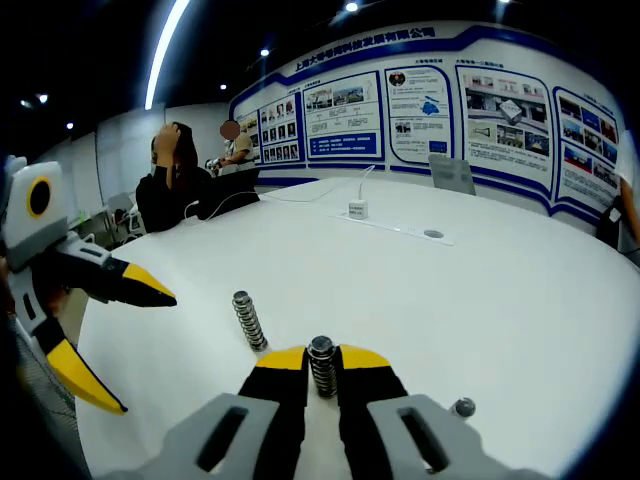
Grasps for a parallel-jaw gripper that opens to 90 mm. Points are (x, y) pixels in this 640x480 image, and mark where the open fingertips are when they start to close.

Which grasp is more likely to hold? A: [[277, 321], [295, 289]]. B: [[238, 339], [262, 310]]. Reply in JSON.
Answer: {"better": "B", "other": "misses"}

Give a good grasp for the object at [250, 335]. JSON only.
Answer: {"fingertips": [[244, 338], [258, 311]]}

